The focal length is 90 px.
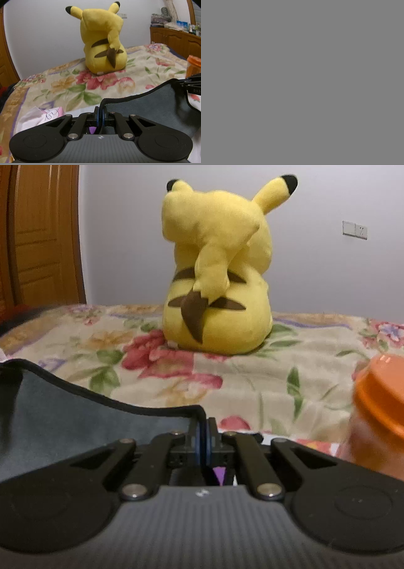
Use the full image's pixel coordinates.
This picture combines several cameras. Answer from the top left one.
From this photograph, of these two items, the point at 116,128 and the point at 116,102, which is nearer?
the point at 116,128

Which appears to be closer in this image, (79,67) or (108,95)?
(108,95)

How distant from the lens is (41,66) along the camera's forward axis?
1.211 metres

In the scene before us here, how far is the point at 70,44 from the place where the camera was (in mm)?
1189

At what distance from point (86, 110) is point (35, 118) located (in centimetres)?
14.4

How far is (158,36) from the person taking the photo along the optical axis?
121.5 cm

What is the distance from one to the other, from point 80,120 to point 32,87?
1.712ft

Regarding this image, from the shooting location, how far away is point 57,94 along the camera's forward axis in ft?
1.267

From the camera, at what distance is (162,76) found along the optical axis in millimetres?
373

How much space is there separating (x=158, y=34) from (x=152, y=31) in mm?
150

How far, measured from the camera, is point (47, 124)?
0.229 ft

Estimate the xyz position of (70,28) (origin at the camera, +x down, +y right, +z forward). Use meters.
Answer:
(-0.823, -0.440, 1.063)

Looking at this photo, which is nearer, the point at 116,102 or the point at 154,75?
the point at 116,102

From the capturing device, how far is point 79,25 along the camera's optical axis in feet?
3.537

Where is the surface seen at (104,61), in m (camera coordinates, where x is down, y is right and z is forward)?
(-0.116, 0.015, 0.408)

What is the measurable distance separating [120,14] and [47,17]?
43.47 inches

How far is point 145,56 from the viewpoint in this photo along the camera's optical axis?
594 mm

